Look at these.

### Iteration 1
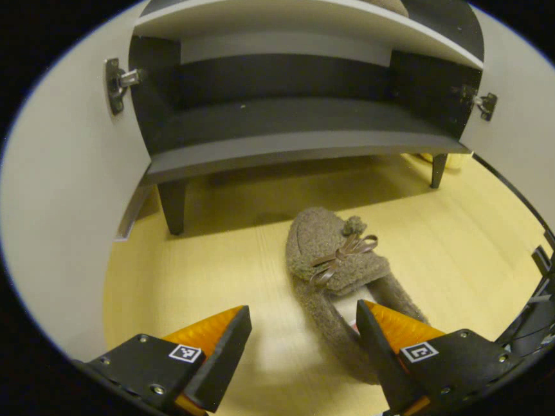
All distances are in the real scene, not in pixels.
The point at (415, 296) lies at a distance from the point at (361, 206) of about 0.17m.
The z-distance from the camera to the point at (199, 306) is 0.19m.
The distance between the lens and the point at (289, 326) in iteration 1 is 0.18m.
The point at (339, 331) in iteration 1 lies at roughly 0.14m from the camera.

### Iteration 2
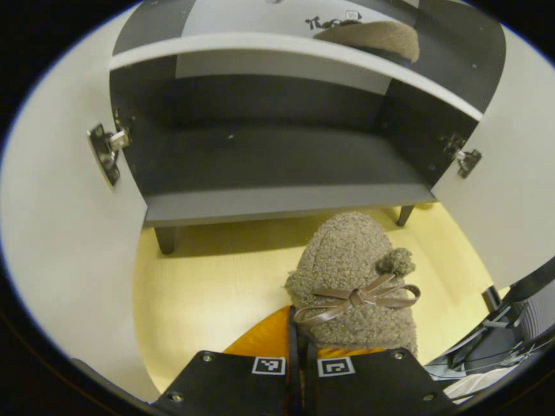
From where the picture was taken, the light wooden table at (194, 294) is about 0.29m away.
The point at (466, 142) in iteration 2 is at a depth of 0.23m.

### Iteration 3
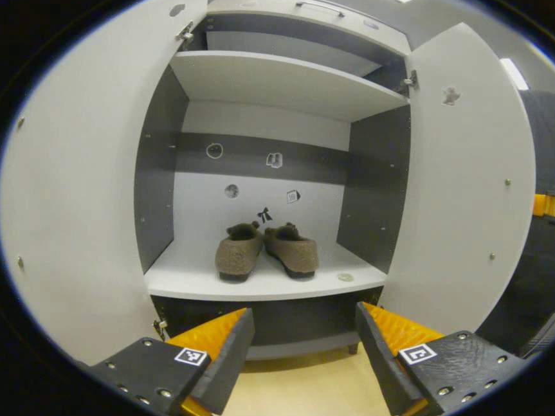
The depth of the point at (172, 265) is 0.39m.

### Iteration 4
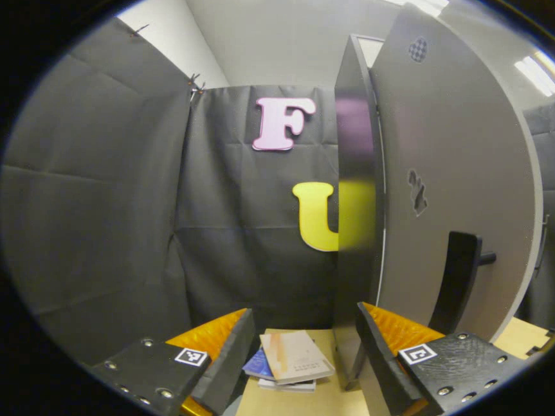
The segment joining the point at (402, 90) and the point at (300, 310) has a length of 1.00m.
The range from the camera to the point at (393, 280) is 0.29m.
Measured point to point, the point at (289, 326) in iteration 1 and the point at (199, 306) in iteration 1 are 0.10m apart.
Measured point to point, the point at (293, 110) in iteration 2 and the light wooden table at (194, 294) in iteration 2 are 0.55m apart.
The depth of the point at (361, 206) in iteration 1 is 0.30m.
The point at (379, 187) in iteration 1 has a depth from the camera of 0.33m.
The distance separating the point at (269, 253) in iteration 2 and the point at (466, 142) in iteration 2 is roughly 0.44m.
